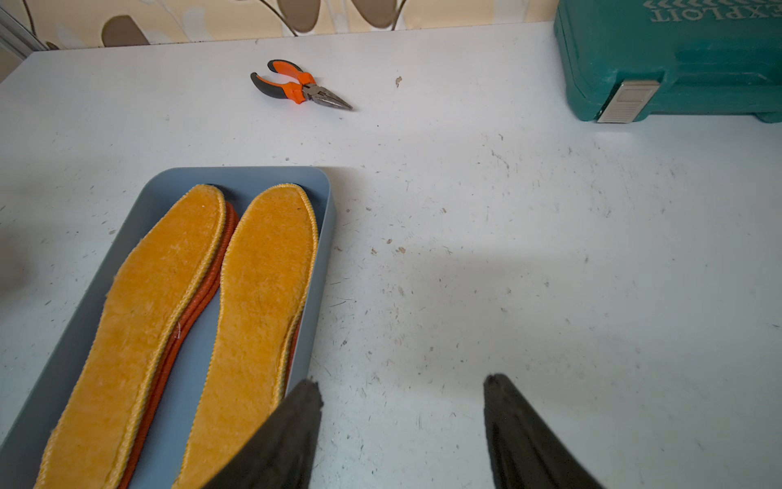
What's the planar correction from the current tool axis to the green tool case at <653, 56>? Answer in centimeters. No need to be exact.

Right by 24 cm, then up by 12 cm.

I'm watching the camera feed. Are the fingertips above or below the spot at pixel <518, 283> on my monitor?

Below.

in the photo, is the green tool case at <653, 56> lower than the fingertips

No.

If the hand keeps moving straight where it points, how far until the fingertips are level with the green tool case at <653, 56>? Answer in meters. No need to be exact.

About 0.24 m.

